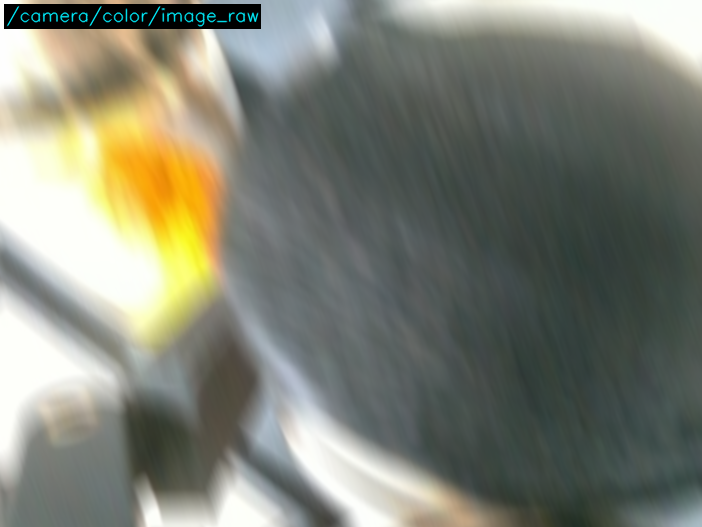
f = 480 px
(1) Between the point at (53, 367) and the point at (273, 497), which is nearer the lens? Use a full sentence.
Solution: When the point at (273, 497) and the point at (53, 367) are compared by distance to the camera, the closer is the point at (273, 497).
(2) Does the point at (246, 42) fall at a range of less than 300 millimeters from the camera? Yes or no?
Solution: yes
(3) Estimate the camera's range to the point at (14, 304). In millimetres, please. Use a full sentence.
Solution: Along the camera's viewing axis, the point at (14, 304) is 188 millimeters out.
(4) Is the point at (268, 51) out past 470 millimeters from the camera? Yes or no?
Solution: no
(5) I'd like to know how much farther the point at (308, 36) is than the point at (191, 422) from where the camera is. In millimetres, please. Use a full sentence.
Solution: The offset in depth of the point at (308, 36) relative to the point at (191, 422) is 165 millimeters.
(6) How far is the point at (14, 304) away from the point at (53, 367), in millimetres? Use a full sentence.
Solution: The straight-line distance between the point at (14, 304) and the point at (53, 367) is 34 millimeters.
